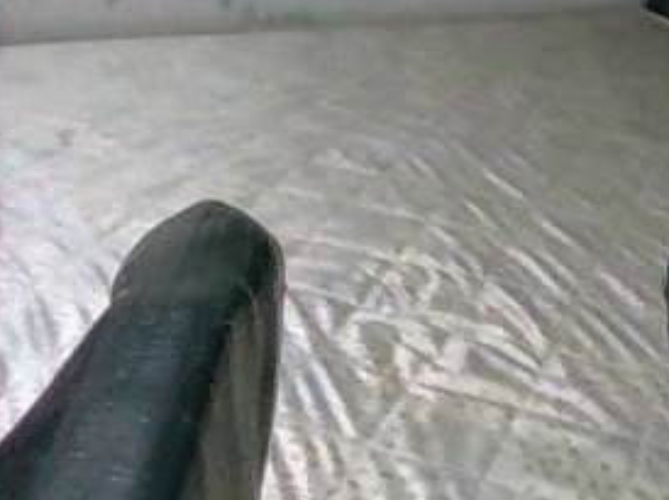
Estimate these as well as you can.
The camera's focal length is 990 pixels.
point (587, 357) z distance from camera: 88.0 cm
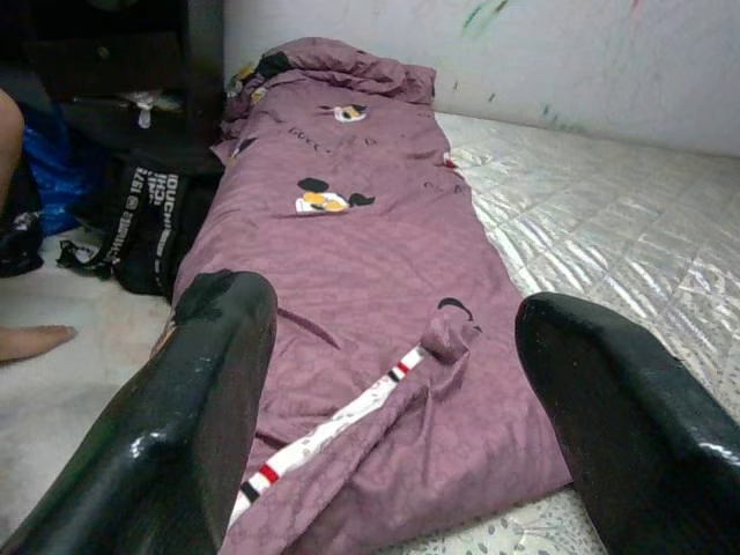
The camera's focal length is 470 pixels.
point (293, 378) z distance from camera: 42.9 cm
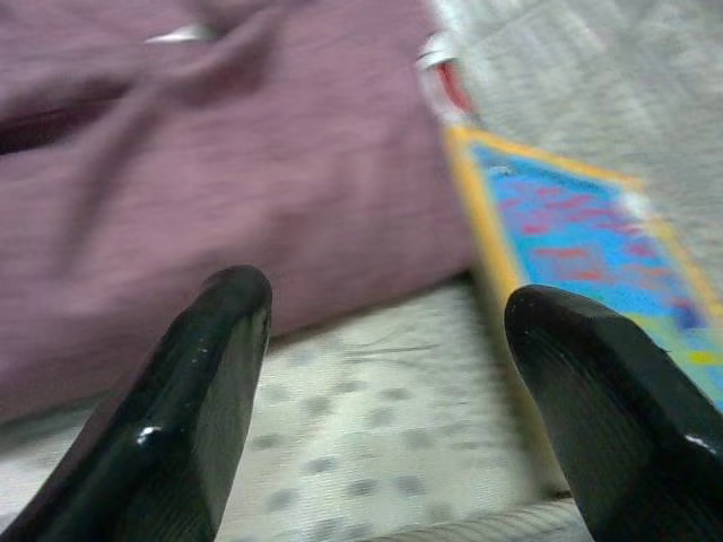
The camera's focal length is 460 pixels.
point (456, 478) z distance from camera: 16.7 cm
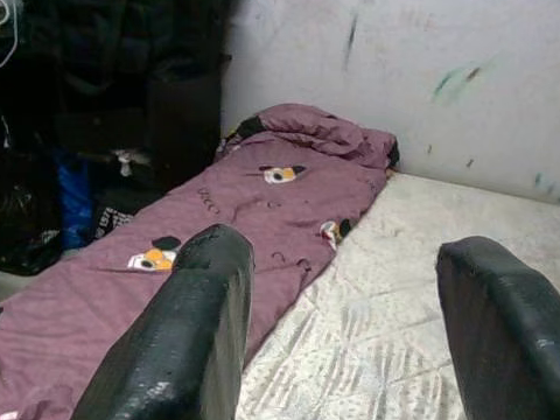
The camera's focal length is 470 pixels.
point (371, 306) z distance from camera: 81.0 cm
